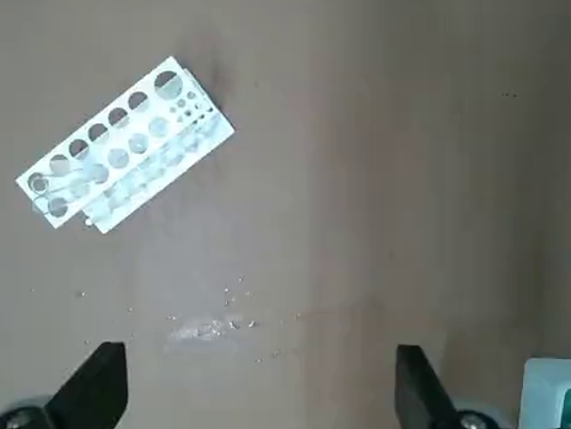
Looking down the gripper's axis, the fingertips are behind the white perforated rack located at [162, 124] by 37.3 centimeters.
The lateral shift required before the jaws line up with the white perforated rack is 13.6 centimeters to the left.
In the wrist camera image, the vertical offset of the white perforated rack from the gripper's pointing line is 8.4 centimeters up.
